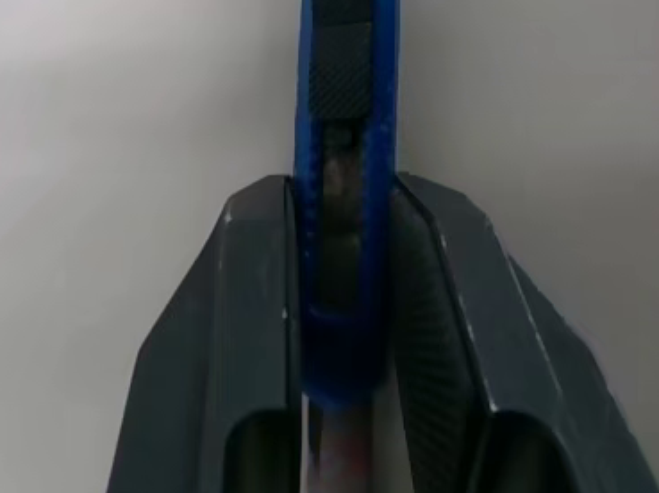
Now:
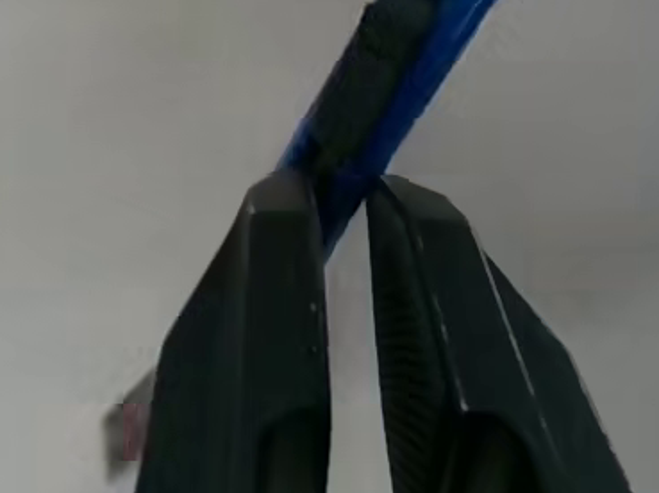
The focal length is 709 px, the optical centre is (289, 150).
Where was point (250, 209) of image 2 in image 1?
on the gripper
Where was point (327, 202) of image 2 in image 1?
on the gripper
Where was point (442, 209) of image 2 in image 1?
on the gripper
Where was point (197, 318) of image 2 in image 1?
on the gripper
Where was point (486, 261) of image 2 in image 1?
on the gripper
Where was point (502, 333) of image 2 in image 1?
on the gripper
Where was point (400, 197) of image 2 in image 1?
on the gripper
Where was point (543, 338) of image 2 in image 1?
on the gripper
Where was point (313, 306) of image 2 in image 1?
on the gripper
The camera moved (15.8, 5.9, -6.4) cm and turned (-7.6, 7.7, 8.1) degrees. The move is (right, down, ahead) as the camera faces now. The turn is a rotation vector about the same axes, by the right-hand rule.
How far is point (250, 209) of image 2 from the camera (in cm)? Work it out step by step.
In image 1: it moves with the camera, so can't triangulate
Estimated depth ≈ 8.0 cm
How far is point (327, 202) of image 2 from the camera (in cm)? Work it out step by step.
In image 1: it moves with the camera, so can't triangulate
Estimated depth ≈ 9.7 cm
